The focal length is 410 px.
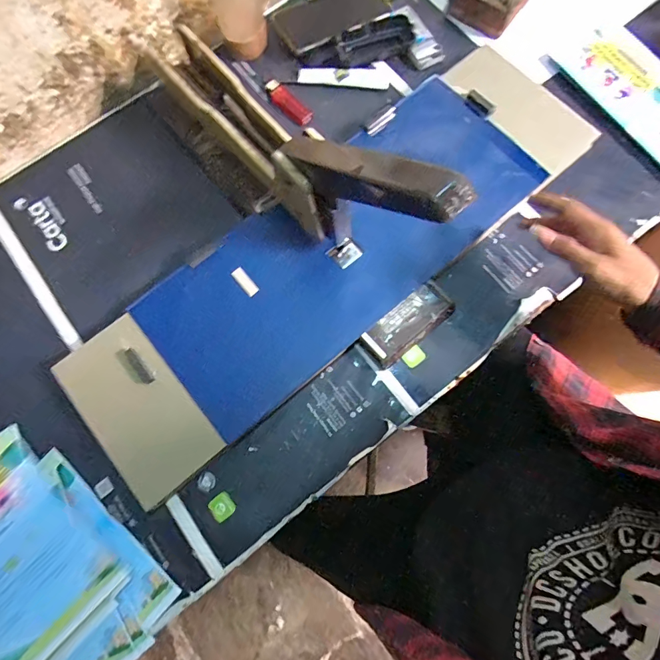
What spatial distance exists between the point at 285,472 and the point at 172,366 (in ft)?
0.59

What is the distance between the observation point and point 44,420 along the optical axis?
487 mm

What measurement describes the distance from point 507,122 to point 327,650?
129.9 cm

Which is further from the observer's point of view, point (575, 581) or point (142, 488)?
point (142, 488)

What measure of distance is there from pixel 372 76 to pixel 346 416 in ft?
1.57

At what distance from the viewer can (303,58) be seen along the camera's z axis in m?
0.60

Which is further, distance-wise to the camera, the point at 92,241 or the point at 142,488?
the point at 92,241

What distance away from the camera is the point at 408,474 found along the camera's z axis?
1.20m

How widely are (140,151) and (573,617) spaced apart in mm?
687

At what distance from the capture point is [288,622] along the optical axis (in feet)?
3.67

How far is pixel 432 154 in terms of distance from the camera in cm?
53.8

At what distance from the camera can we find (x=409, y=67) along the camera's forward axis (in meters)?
0.59

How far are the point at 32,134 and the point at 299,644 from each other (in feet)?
4.26

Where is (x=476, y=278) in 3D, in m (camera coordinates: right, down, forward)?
(0.186, -0.066, 0.517)

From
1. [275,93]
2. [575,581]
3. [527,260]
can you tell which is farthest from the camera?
[275,93]

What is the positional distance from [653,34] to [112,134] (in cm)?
84.8

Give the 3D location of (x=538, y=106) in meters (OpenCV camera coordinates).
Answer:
(0.275, -0.295, 0.534)

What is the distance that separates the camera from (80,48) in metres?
0.53

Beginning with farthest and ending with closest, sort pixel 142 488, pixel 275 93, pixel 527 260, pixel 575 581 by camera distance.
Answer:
pixel 275 93, pixel 527 260, pixel 142 488, pixel 575 581

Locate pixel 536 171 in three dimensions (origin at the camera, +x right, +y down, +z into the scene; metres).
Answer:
(0.266, -0.204, 0.522)

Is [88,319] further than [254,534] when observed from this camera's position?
Yes

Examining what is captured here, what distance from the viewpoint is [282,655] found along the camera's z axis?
43.47 inches

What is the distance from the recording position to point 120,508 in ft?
1.52
